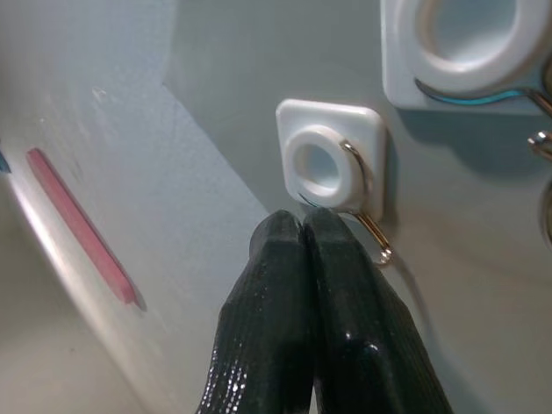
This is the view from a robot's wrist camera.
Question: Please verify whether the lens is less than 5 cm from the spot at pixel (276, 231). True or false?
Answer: false

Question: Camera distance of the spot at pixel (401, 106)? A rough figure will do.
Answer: I'd say 9 cm.

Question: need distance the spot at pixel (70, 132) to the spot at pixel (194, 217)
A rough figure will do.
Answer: Just about 21 cm.

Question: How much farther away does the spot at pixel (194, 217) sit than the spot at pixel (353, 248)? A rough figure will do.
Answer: It's 16 cm deeper.

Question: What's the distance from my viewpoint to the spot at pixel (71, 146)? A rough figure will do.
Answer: About 38 cm from the camera.

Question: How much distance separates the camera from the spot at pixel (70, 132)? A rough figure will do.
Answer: Approximately 36 cm.

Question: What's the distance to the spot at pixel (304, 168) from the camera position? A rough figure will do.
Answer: It's 12 cm away.

